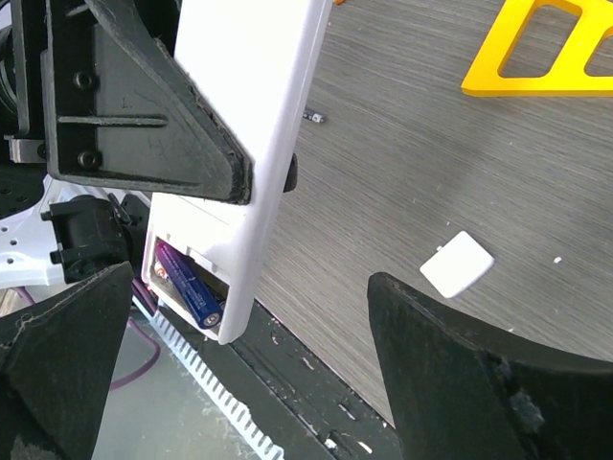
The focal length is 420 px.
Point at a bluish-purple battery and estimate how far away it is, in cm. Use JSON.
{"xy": [189, 285], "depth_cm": 16.1}
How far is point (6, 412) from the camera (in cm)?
7.6
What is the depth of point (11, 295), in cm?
75.2
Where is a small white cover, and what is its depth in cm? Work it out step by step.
Position in the image: (455, 264)
Edges: (434, 286), (479, 244)
Size in pixels = sqrt((479 - 434)**2 + (286 - 244)**2) = 62 px
True size ~ 4.9 cm
Depth = focal length * true size / size in pixels = 420 * 4.9 / 62 = 33.2 cm
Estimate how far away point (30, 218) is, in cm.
40.9
